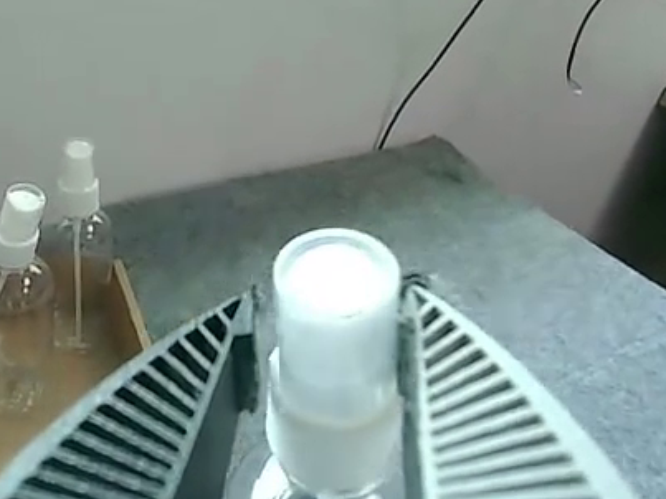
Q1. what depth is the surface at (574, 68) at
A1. 91 cm

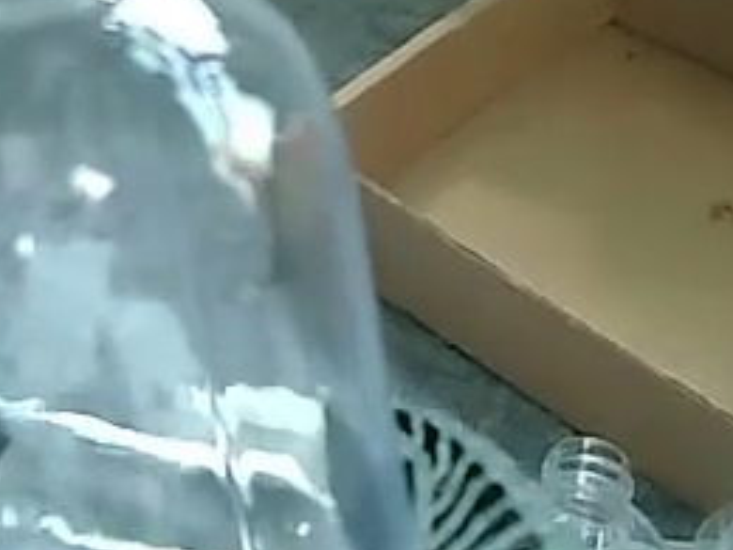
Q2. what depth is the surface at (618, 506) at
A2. 31 cm

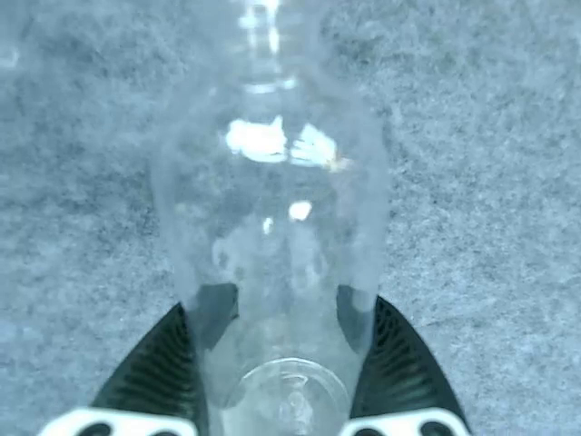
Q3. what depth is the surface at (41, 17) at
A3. 13 cm

